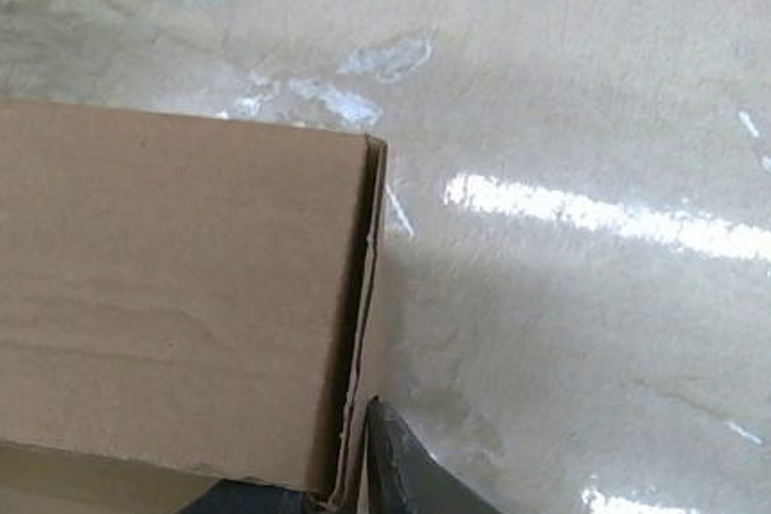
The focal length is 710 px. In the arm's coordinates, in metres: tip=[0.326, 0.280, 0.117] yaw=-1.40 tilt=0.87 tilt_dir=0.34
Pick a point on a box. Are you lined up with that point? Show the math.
Box: at (123, 288)
Spot straight below the gripper: (403, 375)
Gap right in the picture ~ -0.025 m
Gap up in the picture ~ 0.025 m
Picture right, in the arm's axes = (cos(yaw), sin(yaw)) = (cos(-1.40), sin(-1.40)) = (0.170, -0.985)
Picture up, in the arm's axes = (-sin(yaw), cos(yaw)) = (0.985, 0.170)
Move = gap right * picture right + gap up * picture up = -0.025 * (0.170, -0.985) + 0.025 * (0.985, 0.170) = (0.020, 0.029) m
New position = tip + move = (0.326, 0.280) + (0.020, 0.029) = (0.346, 0.309) m
Distance to move = sqrt(0.020**2 + 0.029**2) = 0.035 m
Lined up (within 0.02 m)? 0.035 >= 0.02, so no
